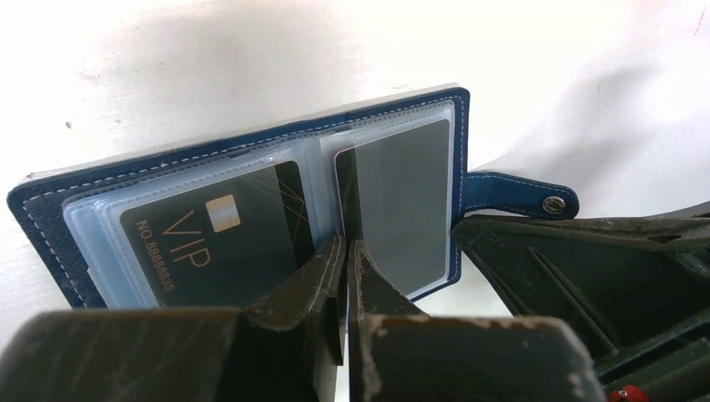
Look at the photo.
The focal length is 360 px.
Question: How far does the camera sit from pixel x=636, y=334?
A: 13.2 centimetres B: 26.0 centimetres C: 6.7 centimetres
Answer: A: 13.2 centimetres

Question: Camera distance of pixel x=300, y=232?
A: 13.6 centimetres B: 2.9 centimetres C: 29.7 centimetres D: 6.2 centimetres
Answer: A: 13.6 centimetres

Question: Is it more than 48 centimetres from the camera to pixel x=612, y=85?
A: No B: Yes
Answer: A: No

Question: What's the camera's distance to pixel x=55, y=80?
A: 9.3 centimetres B: 15.3 centimetres C: 5.6 centimetres
Answer: A: 9.3 centimetres

Question: Pixel x=150, y=252 closer than pixel x=364, y=131?
A: No B: Yes
Answer: B: Yes

